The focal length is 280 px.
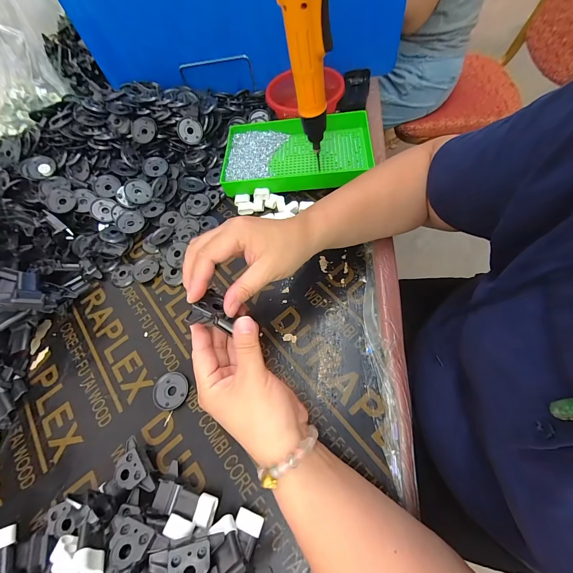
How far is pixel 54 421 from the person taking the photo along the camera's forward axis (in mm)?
353

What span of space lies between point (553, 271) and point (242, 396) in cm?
24.8

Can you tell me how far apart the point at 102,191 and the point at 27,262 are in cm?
15.4

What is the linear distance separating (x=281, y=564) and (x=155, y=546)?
0.377ft

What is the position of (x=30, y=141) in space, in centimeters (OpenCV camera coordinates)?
(-43.0, -24.4, 47.7)

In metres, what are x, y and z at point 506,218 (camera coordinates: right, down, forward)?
(0.184, -0.057, 0.236)

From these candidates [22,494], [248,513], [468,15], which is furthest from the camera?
[468,15]

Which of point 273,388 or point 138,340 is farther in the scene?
point 138,340

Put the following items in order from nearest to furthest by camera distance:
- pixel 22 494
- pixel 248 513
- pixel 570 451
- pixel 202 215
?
pixel 570 451 → pixel 248 513 → pixel 22 494 → pixel 202 215

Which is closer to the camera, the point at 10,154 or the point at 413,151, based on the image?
the point at 413,151

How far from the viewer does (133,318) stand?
0.409 metres

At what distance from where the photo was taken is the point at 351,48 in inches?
21.24

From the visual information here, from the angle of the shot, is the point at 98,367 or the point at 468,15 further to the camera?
the point at 468,15

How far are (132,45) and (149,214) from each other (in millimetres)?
368

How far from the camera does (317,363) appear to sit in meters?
0.345

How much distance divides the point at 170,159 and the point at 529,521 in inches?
25.07

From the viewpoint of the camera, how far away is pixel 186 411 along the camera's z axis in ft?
1.112

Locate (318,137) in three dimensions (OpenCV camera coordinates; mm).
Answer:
(40, -191, 362)

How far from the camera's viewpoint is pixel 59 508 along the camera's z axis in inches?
11.26

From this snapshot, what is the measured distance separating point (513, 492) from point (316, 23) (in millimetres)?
426

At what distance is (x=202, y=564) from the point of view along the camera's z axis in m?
0.238

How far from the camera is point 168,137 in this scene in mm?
514

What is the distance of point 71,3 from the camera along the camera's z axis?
495 millimetres
